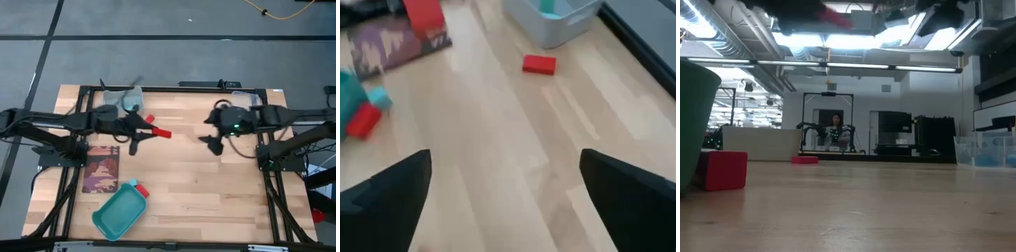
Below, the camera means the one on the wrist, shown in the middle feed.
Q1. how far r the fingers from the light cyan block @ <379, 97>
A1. The light cyan block @ <379, 97> is 0.376 metres away.

